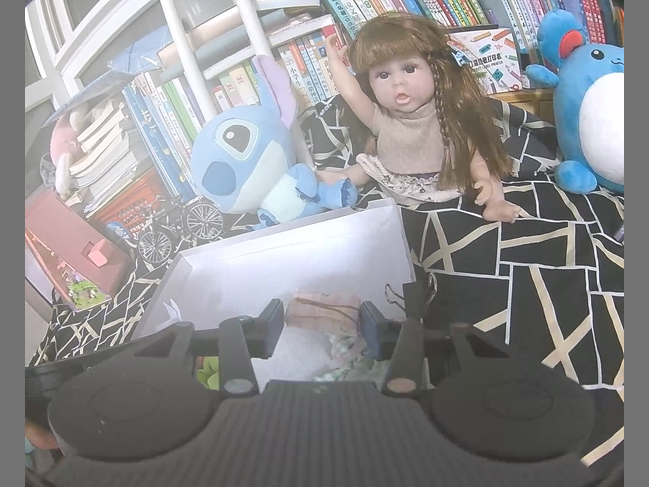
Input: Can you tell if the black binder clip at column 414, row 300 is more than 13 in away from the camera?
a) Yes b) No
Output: b
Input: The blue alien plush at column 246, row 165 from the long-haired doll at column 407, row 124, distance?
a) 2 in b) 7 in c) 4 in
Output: b
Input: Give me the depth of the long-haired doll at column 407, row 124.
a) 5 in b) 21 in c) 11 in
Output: c
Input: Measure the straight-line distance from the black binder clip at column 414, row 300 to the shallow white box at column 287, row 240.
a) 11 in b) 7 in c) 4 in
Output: b
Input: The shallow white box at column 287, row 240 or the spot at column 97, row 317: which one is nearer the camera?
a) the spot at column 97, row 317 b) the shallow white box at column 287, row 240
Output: b
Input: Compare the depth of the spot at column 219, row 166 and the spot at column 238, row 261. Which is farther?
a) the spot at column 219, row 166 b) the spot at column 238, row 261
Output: b
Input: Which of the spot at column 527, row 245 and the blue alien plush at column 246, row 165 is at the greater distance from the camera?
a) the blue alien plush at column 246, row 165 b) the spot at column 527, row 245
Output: a
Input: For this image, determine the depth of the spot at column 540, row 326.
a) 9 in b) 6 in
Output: b
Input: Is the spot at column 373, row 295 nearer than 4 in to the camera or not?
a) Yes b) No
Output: b
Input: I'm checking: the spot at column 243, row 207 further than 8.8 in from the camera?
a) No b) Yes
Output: b
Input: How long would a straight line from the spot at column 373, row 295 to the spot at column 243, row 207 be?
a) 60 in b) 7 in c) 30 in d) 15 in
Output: b
